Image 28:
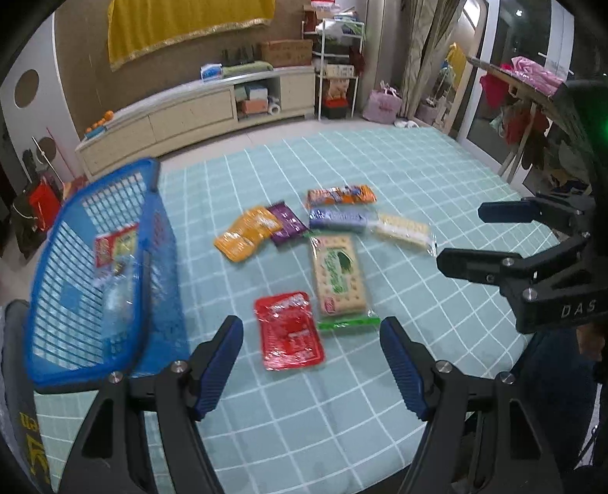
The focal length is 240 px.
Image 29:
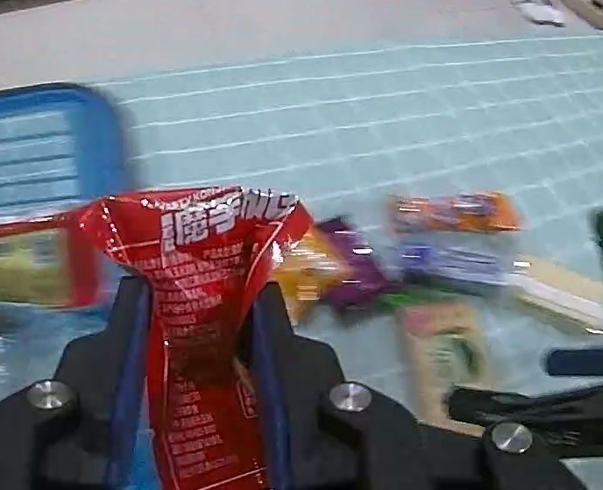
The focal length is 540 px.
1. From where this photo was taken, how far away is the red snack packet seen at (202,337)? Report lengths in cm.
12.0 centimeters.
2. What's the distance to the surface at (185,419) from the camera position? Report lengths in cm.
11.6 centimeters.
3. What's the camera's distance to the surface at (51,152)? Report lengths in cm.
27.2 centimeters.
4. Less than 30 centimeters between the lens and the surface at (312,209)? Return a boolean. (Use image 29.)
False
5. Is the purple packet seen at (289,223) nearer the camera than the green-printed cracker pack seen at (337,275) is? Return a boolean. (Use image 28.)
False
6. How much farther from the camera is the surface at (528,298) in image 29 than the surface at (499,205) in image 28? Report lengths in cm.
22.8 centimeters.
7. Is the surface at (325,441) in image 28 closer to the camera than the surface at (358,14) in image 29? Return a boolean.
True
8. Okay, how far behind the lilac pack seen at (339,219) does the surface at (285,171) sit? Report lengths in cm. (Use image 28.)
9.0 centimeters.
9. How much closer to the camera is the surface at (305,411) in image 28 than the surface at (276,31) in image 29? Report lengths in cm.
114.9 centimeters.
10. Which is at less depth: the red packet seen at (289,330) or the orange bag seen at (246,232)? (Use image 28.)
The red packet.
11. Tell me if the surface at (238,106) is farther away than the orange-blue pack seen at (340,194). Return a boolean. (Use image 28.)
True
